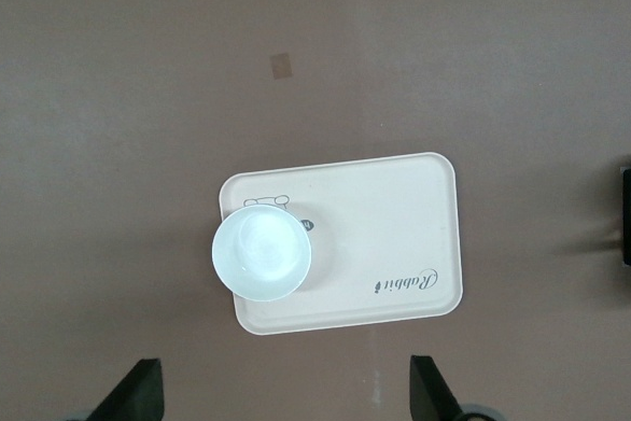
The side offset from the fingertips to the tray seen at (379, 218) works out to 9.5 centimetres right.
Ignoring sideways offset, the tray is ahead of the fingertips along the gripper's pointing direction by 38.7 centimetres.
